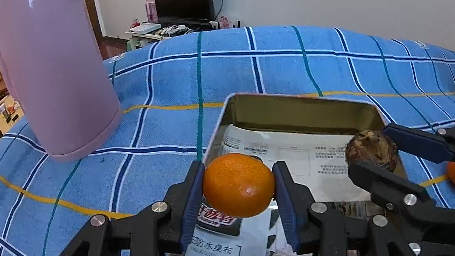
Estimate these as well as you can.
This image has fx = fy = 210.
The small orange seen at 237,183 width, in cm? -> 3.7 cm
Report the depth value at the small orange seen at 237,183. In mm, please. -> 99 mm
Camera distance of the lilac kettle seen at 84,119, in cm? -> 19.5 cm
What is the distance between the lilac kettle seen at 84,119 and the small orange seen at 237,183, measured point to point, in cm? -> 20.0 cm
